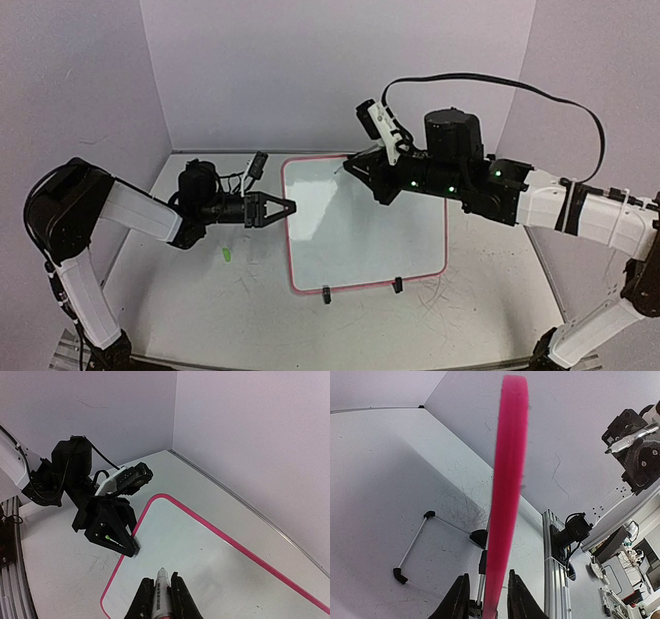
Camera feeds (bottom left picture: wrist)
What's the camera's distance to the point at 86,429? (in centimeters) Its depth is about 57.5 cm.
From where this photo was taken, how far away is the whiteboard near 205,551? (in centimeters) About 19.6 cm.
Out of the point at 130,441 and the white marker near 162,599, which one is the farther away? The point at 130,441, I'd say.
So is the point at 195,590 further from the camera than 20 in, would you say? no
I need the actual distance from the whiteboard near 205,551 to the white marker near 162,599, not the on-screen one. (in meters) Around 0.135 m.
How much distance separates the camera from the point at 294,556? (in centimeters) It's 42.2 cm away.
